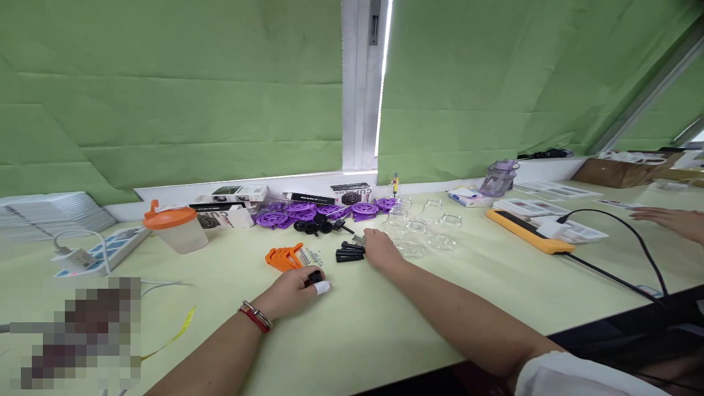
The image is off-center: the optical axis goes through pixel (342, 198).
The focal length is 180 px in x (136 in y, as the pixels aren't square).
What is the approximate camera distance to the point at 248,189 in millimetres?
568

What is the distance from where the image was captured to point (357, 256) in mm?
414

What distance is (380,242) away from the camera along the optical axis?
365 mm

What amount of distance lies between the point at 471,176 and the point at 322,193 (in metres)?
0.686

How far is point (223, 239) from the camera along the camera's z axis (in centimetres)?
49.8

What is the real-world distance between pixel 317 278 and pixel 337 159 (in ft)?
1.637

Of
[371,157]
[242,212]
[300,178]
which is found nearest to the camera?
[242,212]

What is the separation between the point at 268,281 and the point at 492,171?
0.967 meters

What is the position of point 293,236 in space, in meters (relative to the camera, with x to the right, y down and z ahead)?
(-0.139, 0.146, 0.504)

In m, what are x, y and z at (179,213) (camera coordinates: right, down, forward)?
(-0.378, 0.049, 0.409)

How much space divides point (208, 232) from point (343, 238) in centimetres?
40.8

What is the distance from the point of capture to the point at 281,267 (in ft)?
1.264

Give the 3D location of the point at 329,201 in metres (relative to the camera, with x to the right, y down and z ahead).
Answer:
(-0.044, 0.018, 0.626)

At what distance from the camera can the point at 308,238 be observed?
48.9 cm

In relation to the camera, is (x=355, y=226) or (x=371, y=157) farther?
(x=371, y=157)

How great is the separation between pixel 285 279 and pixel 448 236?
16.75 inches

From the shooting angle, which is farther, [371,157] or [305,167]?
[371,157]

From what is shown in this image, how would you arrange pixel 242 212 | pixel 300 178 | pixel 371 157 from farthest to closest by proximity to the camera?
pixel 371 157
pixel 300 178
pixel 242 212

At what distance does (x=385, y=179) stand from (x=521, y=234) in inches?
18.07

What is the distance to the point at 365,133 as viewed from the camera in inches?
26.46

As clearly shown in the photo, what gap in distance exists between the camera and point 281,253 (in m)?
0.418

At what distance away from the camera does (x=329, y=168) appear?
66.0 cm
